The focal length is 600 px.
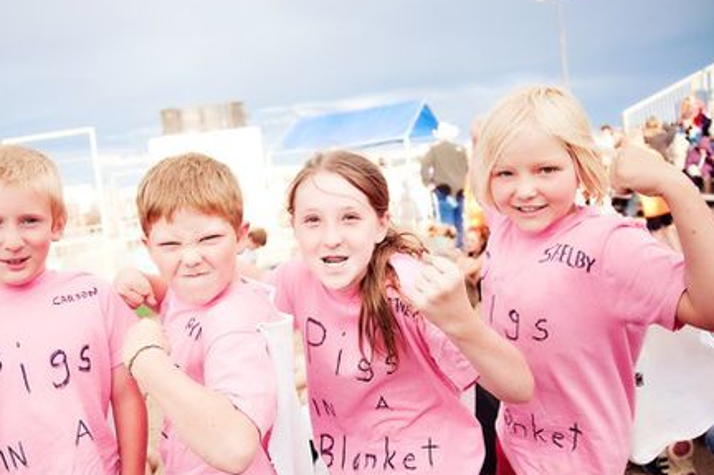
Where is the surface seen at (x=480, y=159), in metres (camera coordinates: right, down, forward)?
(0.40, -0.25, 2.06)

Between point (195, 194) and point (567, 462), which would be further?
point (567, 462)

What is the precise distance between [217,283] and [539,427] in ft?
3.82

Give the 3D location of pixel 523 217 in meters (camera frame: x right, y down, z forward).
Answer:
(0.53, -0.06, 2.01)

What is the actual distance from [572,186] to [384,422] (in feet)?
3.04

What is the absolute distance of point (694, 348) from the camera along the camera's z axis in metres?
2.67

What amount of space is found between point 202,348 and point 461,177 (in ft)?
31.8

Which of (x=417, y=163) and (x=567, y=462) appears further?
(x=417, y=163)

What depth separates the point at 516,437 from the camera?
2.09 meters

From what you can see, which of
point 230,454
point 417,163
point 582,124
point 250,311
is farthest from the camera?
point 417,163

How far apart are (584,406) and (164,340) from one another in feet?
4.27

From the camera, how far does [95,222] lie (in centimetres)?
1397

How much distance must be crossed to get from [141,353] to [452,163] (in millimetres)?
9796

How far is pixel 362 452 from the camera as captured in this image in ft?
6.06

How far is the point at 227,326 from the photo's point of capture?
151cm

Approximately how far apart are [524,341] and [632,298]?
0.35 metres

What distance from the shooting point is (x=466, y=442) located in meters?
1.86

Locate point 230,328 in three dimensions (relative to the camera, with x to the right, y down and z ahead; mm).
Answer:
(-322, 232, 1503)

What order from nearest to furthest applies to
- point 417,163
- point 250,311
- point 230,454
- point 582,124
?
point 230,454
point 250,311
point 582,124
point 417,163

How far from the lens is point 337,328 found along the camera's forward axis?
184cm

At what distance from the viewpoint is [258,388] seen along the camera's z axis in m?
1.38

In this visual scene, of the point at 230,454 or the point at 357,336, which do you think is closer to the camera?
the point at 230,454

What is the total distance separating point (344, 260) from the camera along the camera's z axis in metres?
1.76
